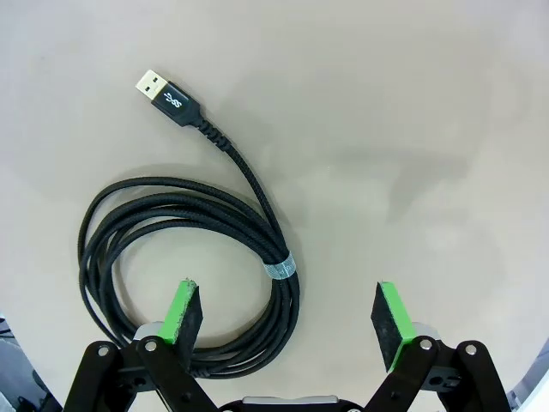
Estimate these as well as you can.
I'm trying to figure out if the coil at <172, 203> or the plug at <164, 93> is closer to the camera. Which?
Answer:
The plug.
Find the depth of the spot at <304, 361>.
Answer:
Around 21.9 cm.
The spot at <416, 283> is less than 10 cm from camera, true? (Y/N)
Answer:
N.
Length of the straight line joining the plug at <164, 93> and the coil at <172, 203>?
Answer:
Around 5.7 cm.
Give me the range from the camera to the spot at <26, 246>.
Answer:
Around 17.2 cm.
